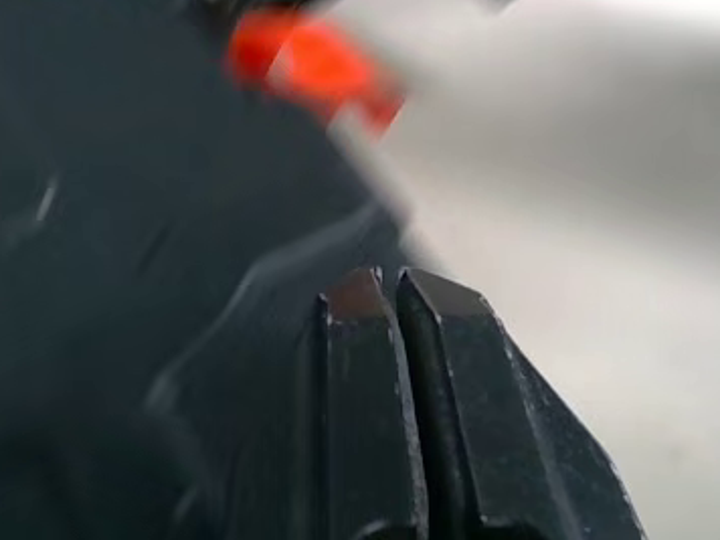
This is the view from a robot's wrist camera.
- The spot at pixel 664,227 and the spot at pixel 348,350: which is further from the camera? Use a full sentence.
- Of the spot at pixel 664,227 and the spot at pixel 348,350, the more remote from the camera is the spot at pixel 664,227.
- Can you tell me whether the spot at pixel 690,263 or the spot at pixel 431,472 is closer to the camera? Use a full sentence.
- Weighing the spot at pixel 690,263 against the spot at pixel 431,472 for camera distance, the nearer is the spot at pixel 431,472.
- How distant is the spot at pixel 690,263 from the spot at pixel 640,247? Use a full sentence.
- The spot at pixel 640,247 and the spot at pixel 690,263 are 1.5 centimeters apart.
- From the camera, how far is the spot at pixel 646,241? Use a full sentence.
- In camera coordinates, the spot at pixel 646,241 has a depth of 23.5 centimeters.
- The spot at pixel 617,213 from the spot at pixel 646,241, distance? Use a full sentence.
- The real-world distance between the spot at pixel 617,213 and the spot at pixel 646,241 is approximately 1.2 centimeters.
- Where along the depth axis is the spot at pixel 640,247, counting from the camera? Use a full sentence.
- The spot at pixel 640,247 lies at roughly 23.3 centimeters from the camera.
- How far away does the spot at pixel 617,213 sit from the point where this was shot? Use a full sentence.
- The spot at pixel 617,213 sits 24.0 centimeters from the camera.
